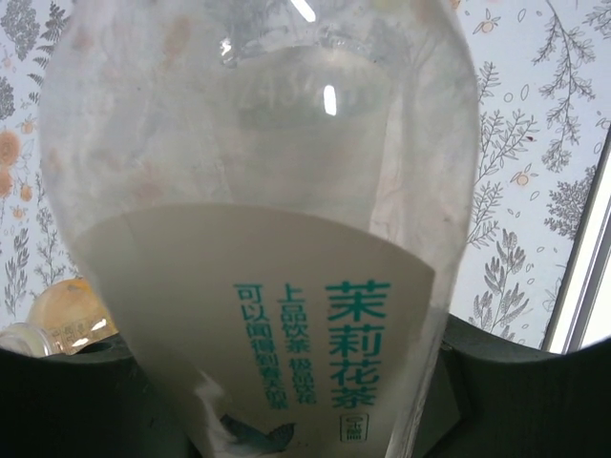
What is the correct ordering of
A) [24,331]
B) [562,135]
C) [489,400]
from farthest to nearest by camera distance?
[562,135], [24,331], [489,400]

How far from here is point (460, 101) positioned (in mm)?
293

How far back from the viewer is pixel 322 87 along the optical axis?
30.3 centimetres

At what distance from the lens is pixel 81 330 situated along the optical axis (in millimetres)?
180

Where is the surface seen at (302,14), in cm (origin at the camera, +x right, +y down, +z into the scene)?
(0.0, -18.0, 31.1)

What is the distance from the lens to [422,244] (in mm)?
299

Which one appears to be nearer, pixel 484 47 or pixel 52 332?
pixel 52 332

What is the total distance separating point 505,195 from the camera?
282 millimetres

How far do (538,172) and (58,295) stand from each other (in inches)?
12.62

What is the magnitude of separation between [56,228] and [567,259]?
0.491 meters

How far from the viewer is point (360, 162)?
0.304m

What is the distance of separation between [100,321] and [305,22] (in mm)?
272

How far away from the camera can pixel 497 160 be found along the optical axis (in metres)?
0.282

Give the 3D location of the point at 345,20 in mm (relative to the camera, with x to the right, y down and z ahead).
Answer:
(35, -172, 304)

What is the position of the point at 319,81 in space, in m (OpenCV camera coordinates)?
(0.014, -0.121, 0.303)

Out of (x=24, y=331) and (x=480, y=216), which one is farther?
(x=480, y=216)

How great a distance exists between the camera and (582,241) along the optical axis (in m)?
0.269

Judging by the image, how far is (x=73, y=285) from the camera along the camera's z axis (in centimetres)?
19.3

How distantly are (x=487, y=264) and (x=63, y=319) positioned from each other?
0.923 ft

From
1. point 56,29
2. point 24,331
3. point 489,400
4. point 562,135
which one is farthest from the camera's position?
point 56,29

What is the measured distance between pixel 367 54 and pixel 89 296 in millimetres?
261

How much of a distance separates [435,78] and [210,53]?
185 millimetres
